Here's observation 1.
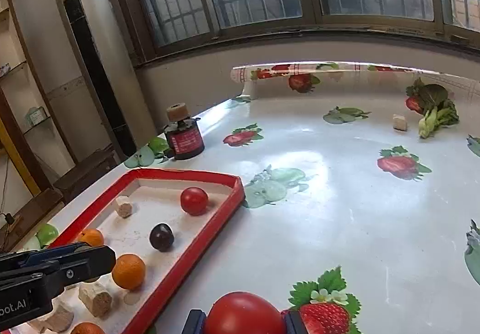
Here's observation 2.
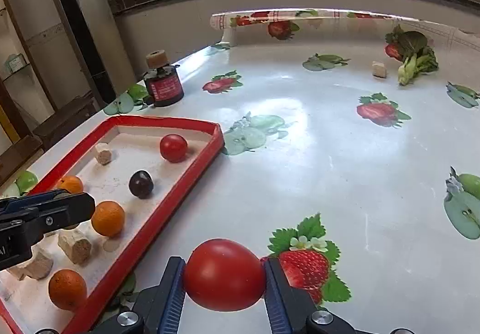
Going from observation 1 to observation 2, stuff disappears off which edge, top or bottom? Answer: Top.
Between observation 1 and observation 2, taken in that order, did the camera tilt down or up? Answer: Down.
